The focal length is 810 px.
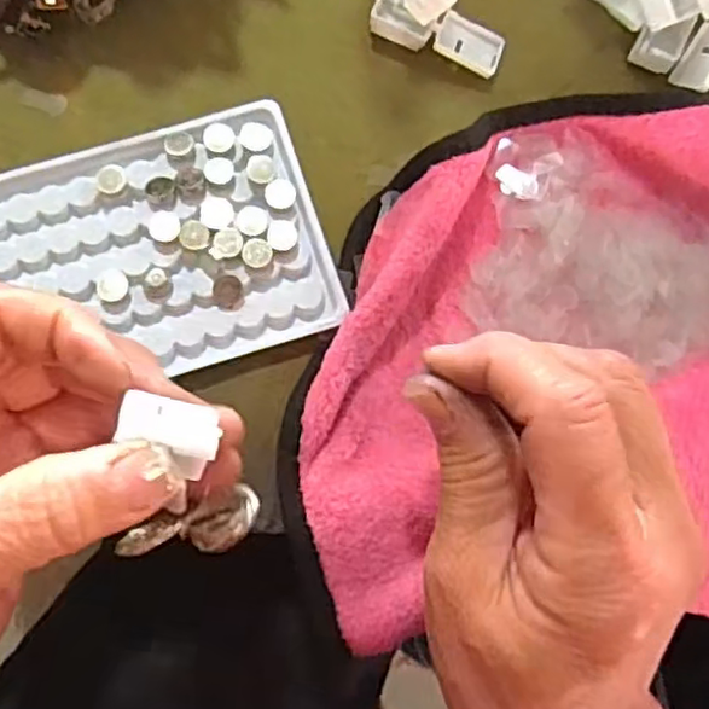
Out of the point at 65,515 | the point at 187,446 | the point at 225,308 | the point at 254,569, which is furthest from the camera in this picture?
the point at 254,569

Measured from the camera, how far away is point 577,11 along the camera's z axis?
335 mm

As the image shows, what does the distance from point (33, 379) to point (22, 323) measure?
29mm

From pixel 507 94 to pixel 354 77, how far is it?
0.063 metres

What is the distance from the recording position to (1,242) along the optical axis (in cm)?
29.6

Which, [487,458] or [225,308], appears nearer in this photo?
[487,458]

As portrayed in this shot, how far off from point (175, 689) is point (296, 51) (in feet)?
0.866

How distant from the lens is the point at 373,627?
0.953 ft

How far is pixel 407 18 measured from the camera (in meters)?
0.318

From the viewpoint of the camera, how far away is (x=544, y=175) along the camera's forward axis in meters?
0.315

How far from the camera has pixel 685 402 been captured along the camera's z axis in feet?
0.984

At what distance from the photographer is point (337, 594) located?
0.287 meters

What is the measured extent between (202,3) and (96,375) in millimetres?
179

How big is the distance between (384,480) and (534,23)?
199 millimetres

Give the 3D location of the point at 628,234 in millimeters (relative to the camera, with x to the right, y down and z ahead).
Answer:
(104, -46, 312)

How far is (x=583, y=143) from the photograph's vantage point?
1.055 feet

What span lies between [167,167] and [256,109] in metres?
0.041

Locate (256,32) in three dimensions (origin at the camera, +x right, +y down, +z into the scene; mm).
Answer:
(-40, -132, 320)

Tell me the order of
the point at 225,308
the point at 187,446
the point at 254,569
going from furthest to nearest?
the point at 254,569
the point at 225,308
the point at 187,446

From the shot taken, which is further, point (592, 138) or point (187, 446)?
point (592, 138)

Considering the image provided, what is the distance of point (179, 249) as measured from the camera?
29.8cm

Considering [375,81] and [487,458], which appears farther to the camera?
[375,81]

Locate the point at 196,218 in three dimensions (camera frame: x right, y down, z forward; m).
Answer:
(-0.060, -0.052, 0.299)
